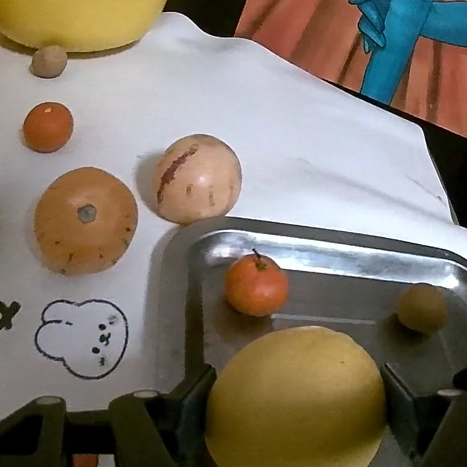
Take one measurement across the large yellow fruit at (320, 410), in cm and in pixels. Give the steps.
True size ≈ 5.2 cm
Endpoints: (206, 410), (385, 410)
Size in the image = 385 − 206 = 179 px
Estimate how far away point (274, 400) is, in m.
0.119
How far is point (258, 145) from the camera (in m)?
0.325
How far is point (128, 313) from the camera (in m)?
0.186
